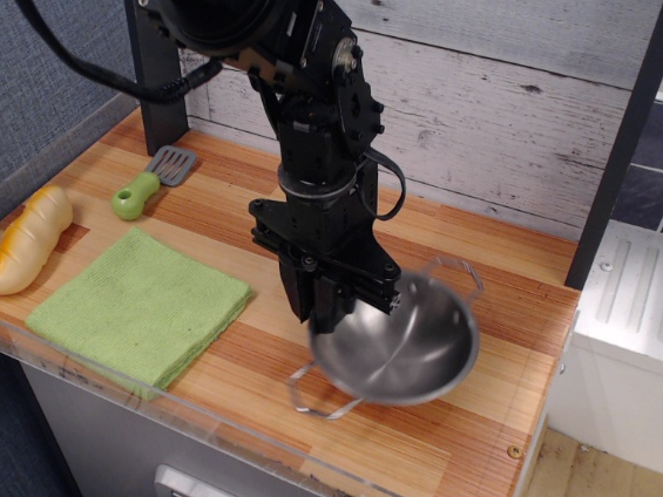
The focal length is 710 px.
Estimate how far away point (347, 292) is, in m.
0.400
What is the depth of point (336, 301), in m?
0.397
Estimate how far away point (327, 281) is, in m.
0.391
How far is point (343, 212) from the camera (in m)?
0.373
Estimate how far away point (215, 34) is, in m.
0.232
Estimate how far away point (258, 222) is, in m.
0.423
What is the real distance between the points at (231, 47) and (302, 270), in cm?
18.7
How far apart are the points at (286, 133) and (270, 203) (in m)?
0.081
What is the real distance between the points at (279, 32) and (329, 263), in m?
0.163
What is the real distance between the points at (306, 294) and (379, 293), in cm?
6.0
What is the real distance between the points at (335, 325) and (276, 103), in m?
0.137
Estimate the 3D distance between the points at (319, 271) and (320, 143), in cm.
9.5
